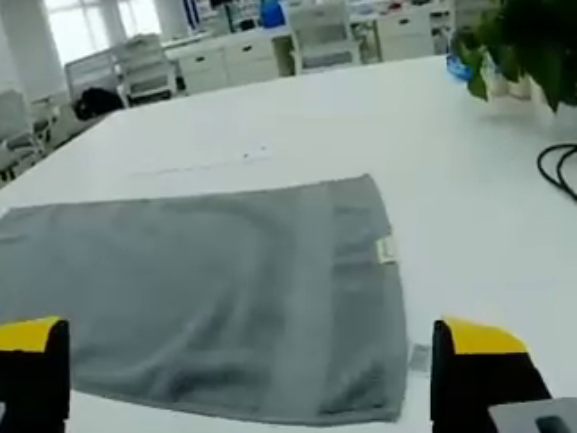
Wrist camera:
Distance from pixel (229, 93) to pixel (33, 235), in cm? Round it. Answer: Around 75 centimetres, point to point.
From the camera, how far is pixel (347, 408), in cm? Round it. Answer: That's 24 centimetres.
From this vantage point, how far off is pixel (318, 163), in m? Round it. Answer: Roughly 0.57 metres from the viewpoint.
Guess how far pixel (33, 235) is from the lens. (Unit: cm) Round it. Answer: Roughly 53 centimetres from the viewpoint.
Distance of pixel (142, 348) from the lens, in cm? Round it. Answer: 31 centimetres.
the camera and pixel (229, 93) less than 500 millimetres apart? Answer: no
